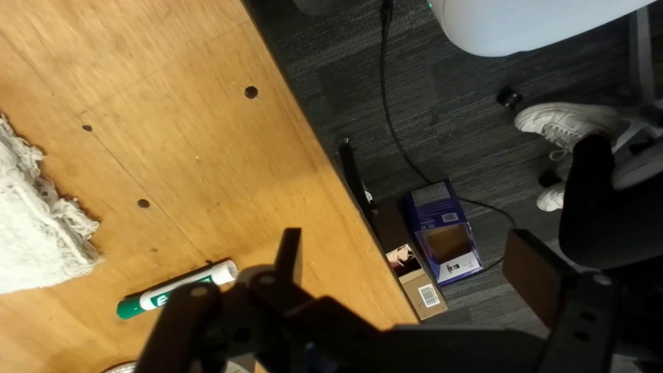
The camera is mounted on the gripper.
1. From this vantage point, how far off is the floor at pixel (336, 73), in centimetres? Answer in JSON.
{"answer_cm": 111.7}
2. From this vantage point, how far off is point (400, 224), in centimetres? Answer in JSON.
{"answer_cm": 131.9}
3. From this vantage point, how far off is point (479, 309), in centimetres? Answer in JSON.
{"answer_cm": 172.9}
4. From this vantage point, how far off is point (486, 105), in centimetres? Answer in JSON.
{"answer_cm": 120.6}
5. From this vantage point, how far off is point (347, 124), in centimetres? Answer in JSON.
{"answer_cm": 120.5}
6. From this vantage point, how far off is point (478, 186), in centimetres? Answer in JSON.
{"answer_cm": 137.4}
